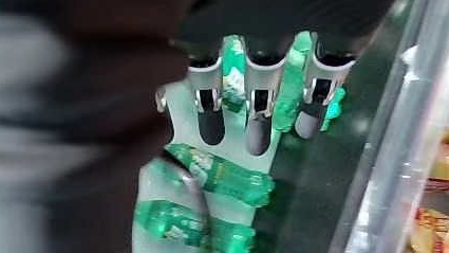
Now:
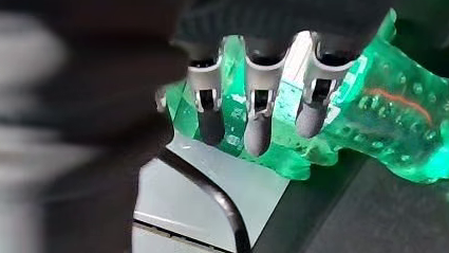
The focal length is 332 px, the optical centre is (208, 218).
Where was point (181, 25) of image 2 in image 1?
on the gripper
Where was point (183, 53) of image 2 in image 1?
on the gripper
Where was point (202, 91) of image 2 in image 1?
on the gripper
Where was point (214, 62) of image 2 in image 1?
on the gripper
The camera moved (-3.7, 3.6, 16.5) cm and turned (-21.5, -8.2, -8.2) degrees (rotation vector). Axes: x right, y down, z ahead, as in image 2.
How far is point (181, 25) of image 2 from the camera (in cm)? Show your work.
In image 1: it moves with the camera, so can't triangulate
Depth by eye ~ 7.3 cm
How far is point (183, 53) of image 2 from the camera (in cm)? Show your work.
In image 1: it moves with the camera, so can't triangulate
Depth by eye ~ 6.0 cm
